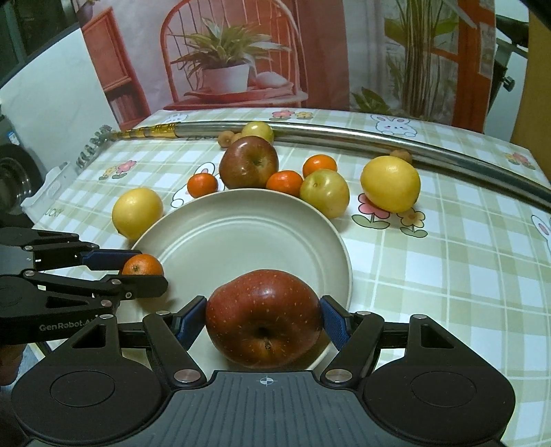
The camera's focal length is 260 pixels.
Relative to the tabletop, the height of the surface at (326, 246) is 18 millimetres.
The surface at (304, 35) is 135 millimetres above the tabletop.
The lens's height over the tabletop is 184 millimetres.
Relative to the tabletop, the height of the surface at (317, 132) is 25 millimetres.
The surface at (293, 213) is 18 millimetres above the tabletop.
